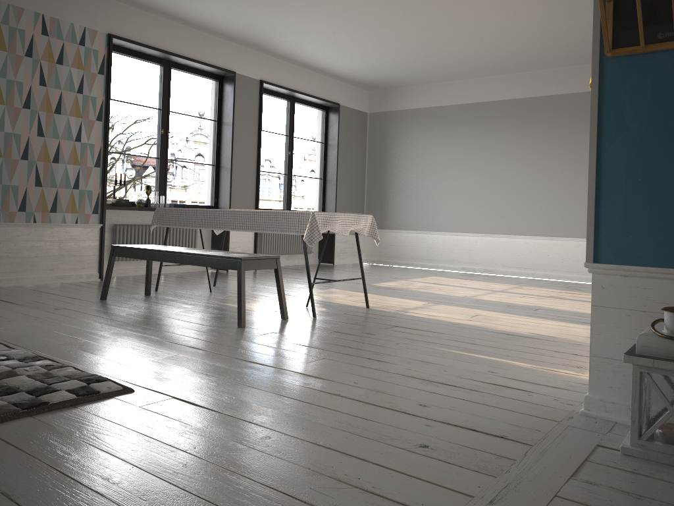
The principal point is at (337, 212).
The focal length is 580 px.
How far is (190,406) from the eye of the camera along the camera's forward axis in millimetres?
2227

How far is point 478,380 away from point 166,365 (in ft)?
4.86

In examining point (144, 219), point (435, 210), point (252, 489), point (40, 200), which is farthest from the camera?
point (435, 210)

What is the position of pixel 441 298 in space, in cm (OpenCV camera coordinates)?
(102, 83, 571)

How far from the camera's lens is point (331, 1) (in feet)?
19.9

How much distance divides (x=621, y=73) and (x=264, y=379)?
196cm

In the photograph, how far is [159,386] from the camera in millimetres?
2449

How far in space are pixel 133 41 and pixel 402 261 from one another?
539 centimetres

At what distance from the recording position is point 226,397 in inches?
91.7

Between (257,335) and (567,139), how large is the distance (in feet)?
20.2

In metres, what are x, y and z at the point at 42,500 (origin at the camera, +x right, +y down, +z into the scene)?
(-0.74, 0.72, 1.46)

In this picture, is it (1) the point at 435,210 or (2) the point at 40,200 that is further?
(1) the point at 435,210

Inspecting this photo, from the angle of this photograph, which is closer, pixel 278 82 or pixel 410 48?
pixel 410 48

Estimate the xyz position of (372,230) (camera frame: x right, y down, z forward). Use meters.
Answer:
(0.30, 0.15, 4.90)

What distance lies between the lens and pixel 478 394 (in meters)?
2.50

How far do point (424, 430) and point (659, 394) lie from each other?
0.77 meters

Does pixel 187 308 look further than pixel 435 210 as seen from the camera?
No

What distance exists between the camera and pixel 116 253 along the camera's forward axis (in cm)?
476

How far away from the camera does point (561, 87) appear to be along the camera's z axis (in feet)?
27.1

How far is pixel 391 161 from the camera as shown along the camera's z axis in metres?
9.90

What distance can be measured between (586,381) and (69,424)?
2.26m

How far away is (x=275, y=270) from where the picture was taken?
4.19 m

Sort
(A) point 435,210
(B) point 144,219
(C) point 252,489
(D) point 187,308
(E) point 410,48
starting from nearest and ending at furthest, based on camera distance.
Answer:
1. (C) point 252,489
2. (D) point 187,308
3. (B) point 144,219
4. (E) point 410,48
5. (A) point 435,210
